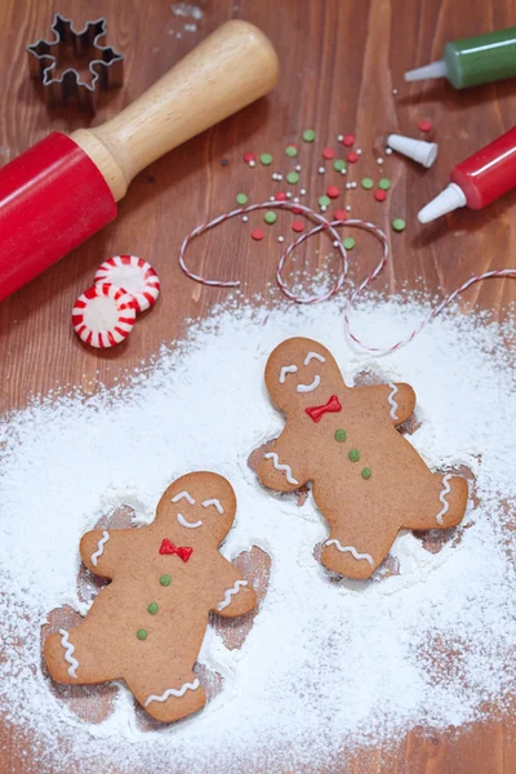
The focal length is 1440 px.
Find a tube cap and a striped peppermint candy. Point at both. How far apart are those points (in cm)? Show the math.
Tube cap: at (414, 148), depth ≈ 60.8 cm
Striped peppermint candy: at (132, 279), depth ≈ 59.0 cm
Offset across the image ≈ 13.0 cm
Depth offset = 60.8 − 59.0 = 1.8 cm
Total distance = √(offset across the image² + depth offset²) = √(13.0² + 1.8²) = 13.1 cm
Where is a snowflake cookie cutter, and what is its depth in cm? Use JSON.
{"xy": [79, 50], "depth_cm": 61.4}
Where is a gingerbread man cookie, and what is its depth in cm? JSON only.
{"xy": [158, 599], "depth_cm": 55.4}
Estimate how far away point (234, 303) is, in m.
0.598
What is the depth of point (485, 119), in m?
0.624
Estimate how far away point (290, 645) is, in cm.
56.3
